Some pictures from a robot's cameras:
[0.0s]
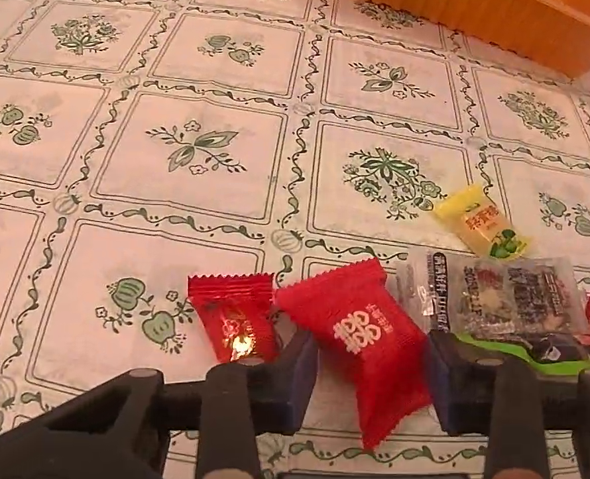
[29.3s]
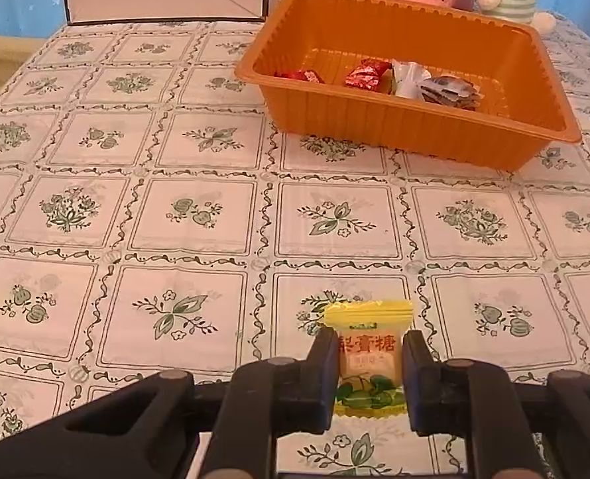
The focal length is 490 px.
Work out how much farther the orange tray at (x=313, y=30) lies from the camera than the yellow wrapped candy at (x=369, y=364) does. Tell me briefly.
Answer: Close to 35.9 cm.
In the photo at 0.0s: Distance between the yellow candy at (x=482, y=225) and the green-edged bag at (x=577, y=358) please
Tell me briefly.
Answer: That's roughly 7.8 cm.
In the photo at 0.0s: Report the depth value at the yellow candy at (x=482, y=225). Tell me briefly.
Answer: The yellow candy at (x=482, y=225) sits about 21.9 cm away.
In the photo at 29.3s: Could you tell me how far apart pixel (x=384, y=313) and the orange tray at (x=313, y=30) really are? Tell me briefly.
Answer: ~42.6 cm
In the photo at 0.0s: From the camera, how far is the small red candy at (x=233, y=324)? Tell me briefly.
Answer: Around 17.9 cm.
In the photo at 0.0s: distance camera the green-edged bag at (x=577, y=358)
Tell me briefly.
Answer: The depth is 16.7 cm.
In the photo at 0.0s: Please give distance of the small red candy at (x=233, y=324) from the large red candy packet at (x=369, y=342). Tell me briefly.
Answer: I'd say 5.6 cm.
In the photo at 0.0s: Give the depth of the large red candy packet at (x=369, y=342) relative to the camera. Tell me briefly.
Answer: Its depth is about 14.7 cm.
